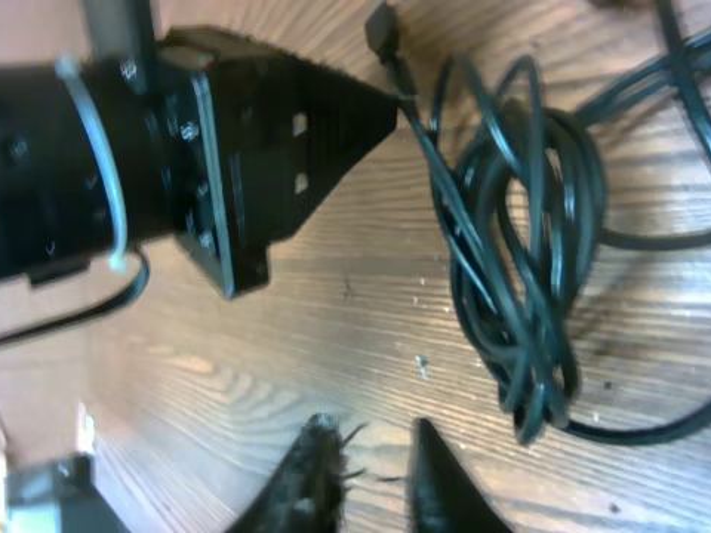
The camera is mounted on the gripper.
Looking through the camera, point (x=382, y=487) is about 10.6 inches away.
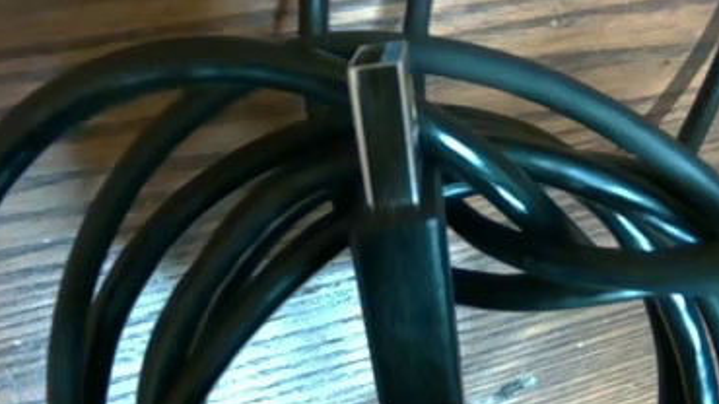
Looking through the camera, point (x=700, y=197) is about 2.9 inches away.
